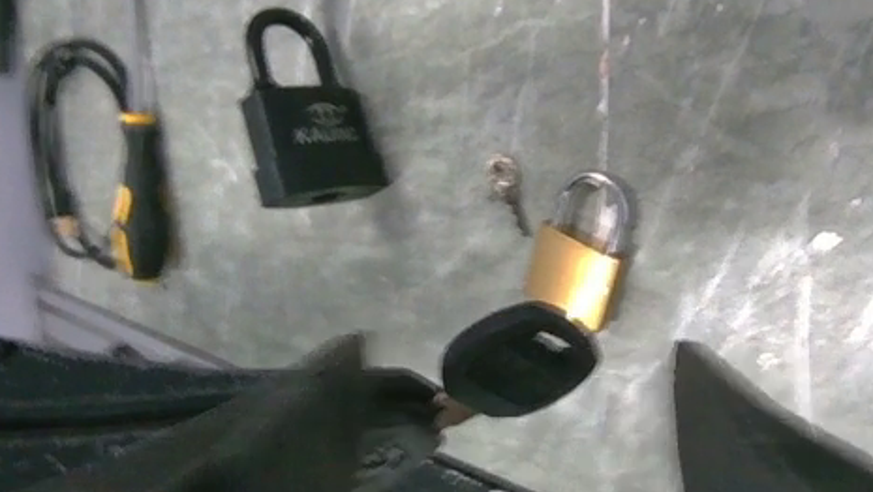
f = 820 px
**Question:** Sorting the black padlock at (306, 132) and the brass padlock at (579, 256) by pixel x in ascending order, which comes first, the brass padlock at (579, 256) or the black padlock at (306, 132)?
**Answer:** the black padlock

**Question:** If image x increased to the left instead, would the x of the brass padlock at (579, 256) minus the x of the black padlock at (306, 132) be negative or positive?
**Answer:** negative

